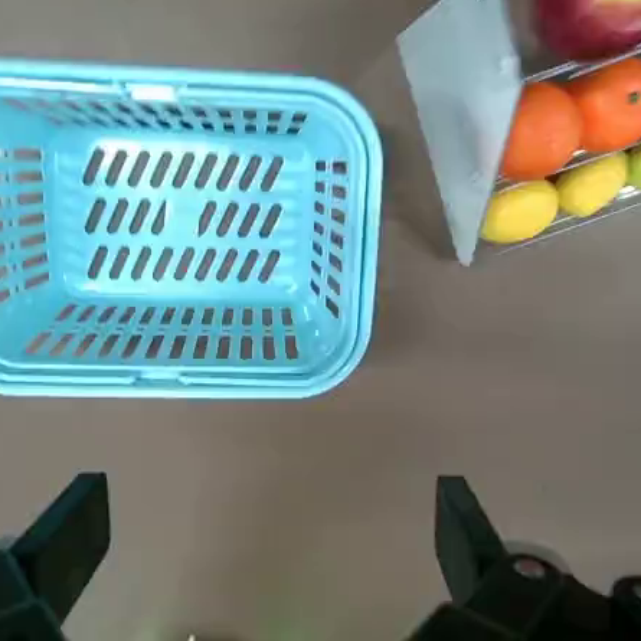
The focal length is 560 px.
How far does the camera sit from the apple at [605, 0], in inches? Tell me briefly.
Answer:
Looks like 12.2 inches.
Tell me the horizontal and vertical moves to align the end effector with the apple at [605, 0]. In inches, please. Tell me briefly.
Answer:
Approximately 6.8 inches to the right and 7.8 inches up.
